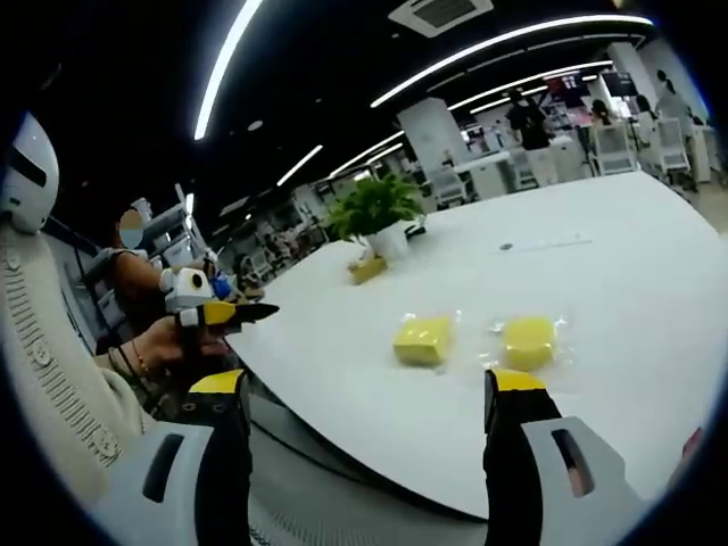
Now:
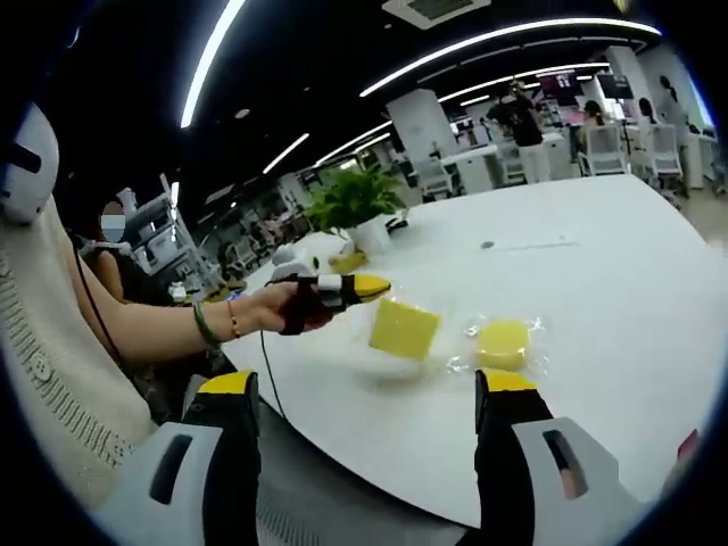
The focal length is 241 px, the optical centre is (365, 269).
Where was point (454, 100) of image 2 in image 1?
[464, 108]
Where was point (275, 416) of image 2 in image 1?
[295, 420]
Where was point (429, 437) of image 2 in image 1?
[457, 434]
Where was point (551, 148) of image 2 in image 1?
[560, 151]
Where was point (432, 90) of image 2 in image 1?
[442, 98]
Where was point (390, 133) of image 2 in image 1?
[402, 143]
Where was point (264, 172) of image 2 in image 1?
[278, 184]
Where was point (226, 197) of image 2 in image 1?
[241, 209]
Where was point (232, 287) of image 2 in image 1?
[250, 296]
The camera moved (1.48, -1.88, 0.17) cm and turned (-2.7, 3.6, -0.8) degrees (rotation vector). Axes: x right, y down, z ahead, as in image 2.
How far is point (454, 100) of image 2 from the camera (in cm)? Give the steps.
In image 1: (464, 108)
Lens distortion: too large to triangulate
Depth ≈ 444.5 cm
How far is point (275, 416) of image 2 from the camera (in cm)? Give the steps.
In image 1: (295, 420)
Lens distortion: too large to triangulate
Depth ≈ 36.8 cm
